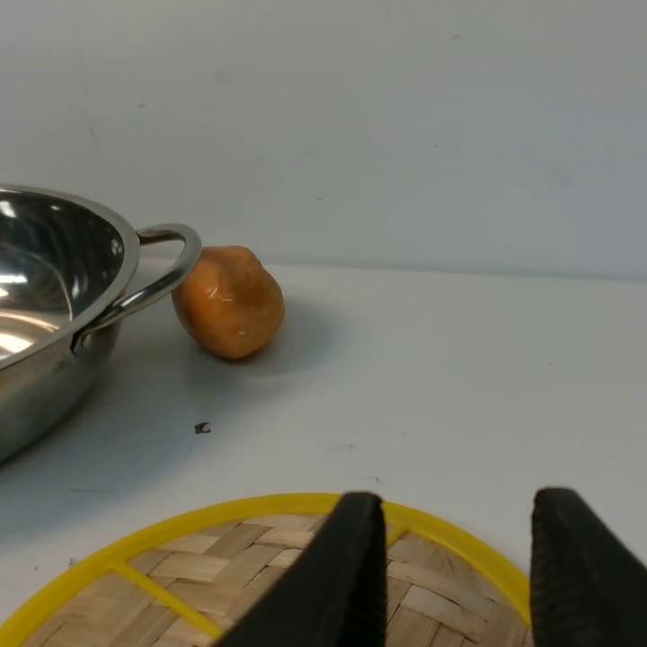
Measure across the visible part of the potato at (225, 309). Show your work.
True size ≈ 5.8 cm
Edges: (201, 345), (259, 261)
Size in the image = √((259 − 201)² + (345 − 261)²) = 102 px
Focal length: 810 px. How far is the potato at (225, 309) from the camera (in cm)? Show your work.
Depth = focal length × true size / size in the image = 810 × 5.8 / 102 = 46.1 cm
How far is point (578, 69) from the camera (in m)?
0.509
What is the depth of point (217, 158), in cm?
56.8
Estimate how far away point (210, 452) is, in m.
0.407
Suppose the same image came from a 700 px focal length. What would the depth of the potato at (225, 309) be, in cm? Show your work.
Depth = focal length × true size / size in the image = 700 × 5.8 / 102 = 39.8 cm
